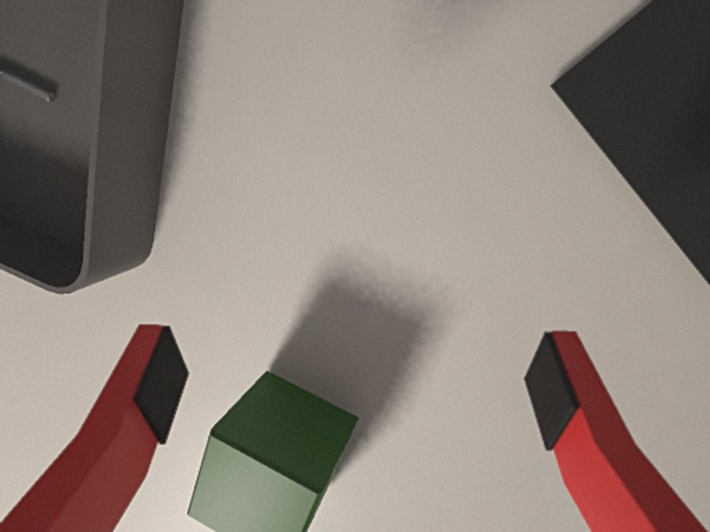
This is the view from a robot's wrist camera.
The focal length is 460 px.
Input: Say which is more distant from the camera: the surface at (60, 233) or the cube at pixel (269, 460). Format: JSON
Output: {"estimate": "surface at (60, 233)"}
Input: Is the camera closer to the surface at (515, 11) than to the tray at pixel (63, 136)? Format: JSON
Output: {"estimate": true}
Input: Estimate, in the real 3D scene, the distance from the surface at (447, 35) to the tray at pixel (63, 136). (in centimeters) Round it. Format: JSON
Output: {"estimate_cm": 16}
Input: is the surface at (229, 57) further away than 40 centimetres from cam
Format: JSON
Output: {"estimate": false}
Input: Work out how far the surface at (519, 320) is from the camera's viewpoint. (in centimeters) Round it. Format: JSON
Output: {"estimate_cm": 16}
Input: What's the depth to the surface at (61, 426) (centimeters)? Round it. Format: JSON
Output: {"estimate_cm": 26}
